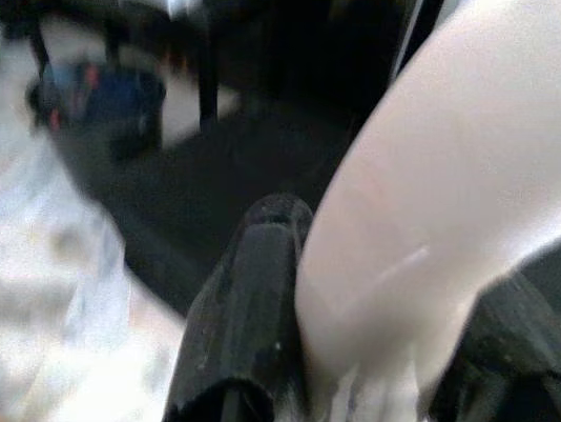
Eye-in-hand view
Straight-line distance, the point at (22, 204) to the point at (58, 101)?
1. 32.0cm
2. 66.4cm
1

Straight-line distance, the point at (84, 131) to the point at (87, 320)?
1. 12.1cm
2. 38.2cm
3. 21.5cm
4. 67.7cm
2

Straight-line distance, the point at (148, 383) to the point at (158, 366)?
1. 6.8cm
2. 3.4cm
2

What distance separates the point at (84, 131) from the camera?
1. 27.8cm
2. 48.4cm
3. 84.2cm
3

Which is the more distant of the point at (22, 204) and the point at (58, 101)?
1. the point at (22, 204)
2. the point at (58, 101)
1

How much distance separates the camera from the point at (87, 320)?
1. 87.0cm
2. 49.4cm
1

Please tell me the depth of the point at (53, 282) as seen from the camera.
1. 91.5cm
2. 59.0cm
3. 24.5cm
4. 38.0cm
1

How far does the camera sit from the point at (148, 383)?
1. 56.3cm
2. 80.3cm
2

